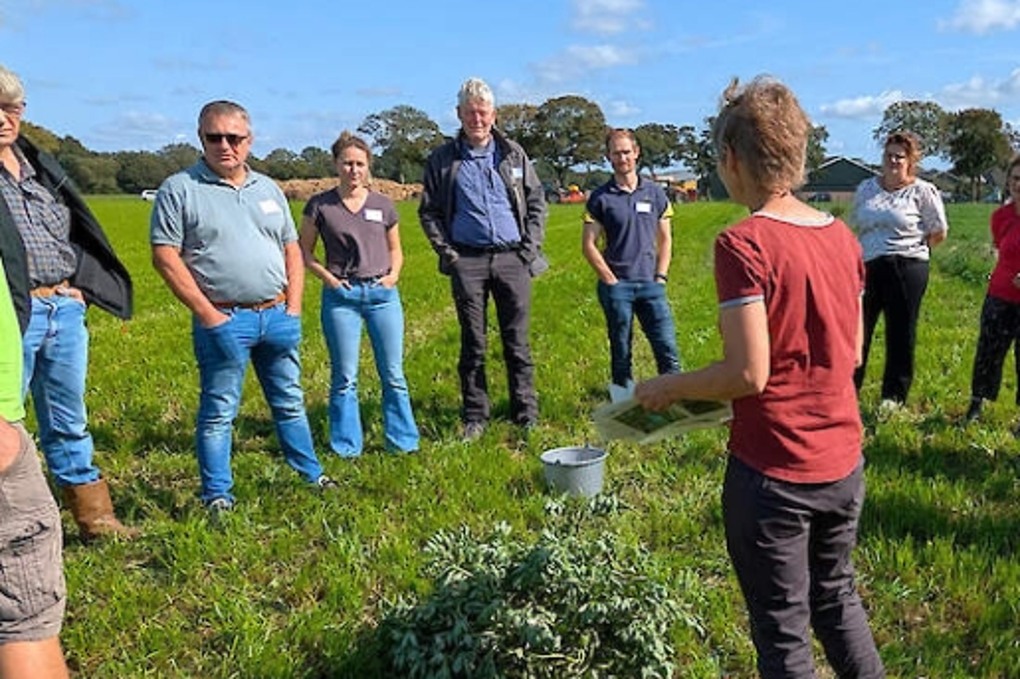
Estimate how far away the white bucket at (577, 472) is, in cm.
480.5
